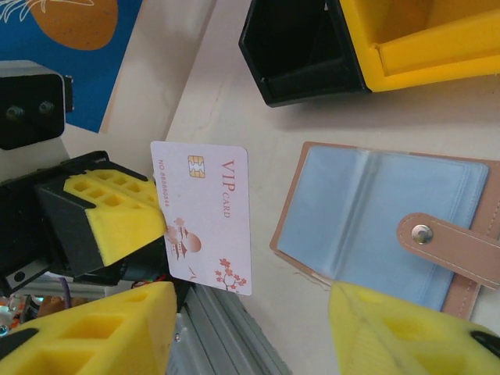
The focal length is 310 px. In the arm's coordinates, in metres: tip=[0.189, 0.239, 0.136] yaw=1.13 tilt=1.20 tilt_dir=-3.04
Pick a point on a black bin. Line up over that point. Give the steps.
Black bin: pixel (305, 47)
Where the gripper would land: (438, 313)
Offset right in the picture ≈ -0.062 m
Offset up in the picture ≈ 0.254 m
Picture right, in the arm's axes = (cos(yaw), sin(yaw)) = (cos(1.13), sin(1.13)) = (0.427, 0.904)
Picture up, in the arm's axes = (-sin(yaw), cos(yaw)) = (-0.904, 0.427)
Move = offset right · picture right + offset up · picture up = -0.062 · (0.427, 0.904) + 0.254 · (-0.904, 0.427) = (-0.256, 0.052) m
Target = tip + move = (0.189, 0.239) + (-0.256, 0.052) = (-0.067, 0.291) m
Length of the move = √((-0.256)² + 0.052²) = 0.261 m
Lined up to begin with (within 0.02 m)? 0.261 ≥ 0.02, so no
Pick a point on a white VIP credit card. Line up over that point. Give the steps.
White VIP credit card: pixel (205, 215)
Where the gripper would land: (438, 313)
Offset right in the picture ≈ -0.058 m
Offset up in the picture ≈ 0.047 m
Picture right, in the arm's axes = (cos(yaw), sin(yaw)) = (cos(1.13), sin(1.13)) = (0.427, 0.904)
Picture up, in the arm's axes = (-sin(yaw), cos(yaw)) = (-0.904, 0.427)
Move = offset right · picture right + offset up · picture up = -0.058 · (0.427, 0.904) + 0.047 · (-0.904, 0.427) = (-0.067, -0.032) m
Target = tip + move = (0.189, 0.239) + (-0.067, -0.032) = (0.122, 0.207) m
Length of the move = √((-0.067)² + (-0.032)²) = 0.074 m
Lined up to begin with (within 0.02 m)? 0.074 ≥ 0.02, so no
